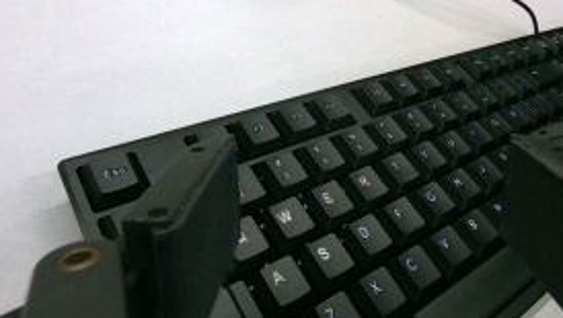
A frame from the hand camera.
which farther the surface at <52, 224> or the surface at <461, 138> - The surface at <461, 138>
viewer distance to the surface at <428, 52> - 29.3 centimetres
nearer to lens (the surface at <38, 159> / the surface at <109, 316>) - The surface at <109, 316>
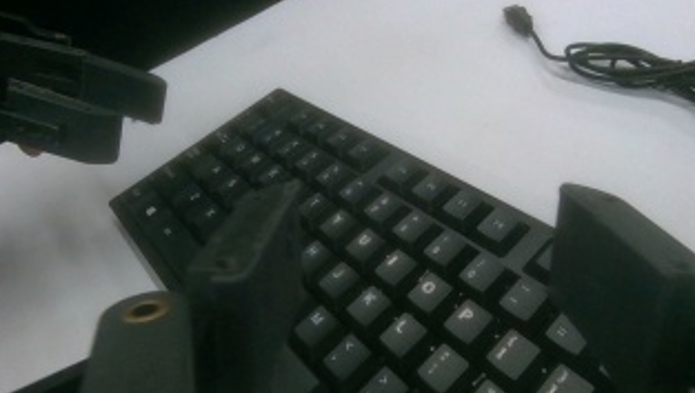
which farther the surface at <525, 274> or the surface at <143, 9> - The surface at <143, 9>
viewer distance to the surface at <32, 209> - 33.0 centimetres
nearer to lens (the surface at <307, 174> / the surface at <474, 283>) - The surface at <474, 283>
